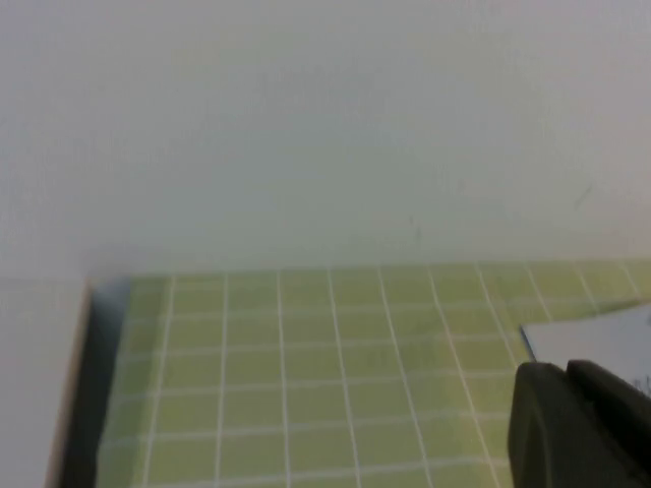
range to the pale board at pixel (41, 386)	50.3 centimetres
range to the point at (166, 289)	58.9 centimetres
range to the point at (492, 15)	44.2 centimetres
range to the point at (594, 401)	9.4 centimetres
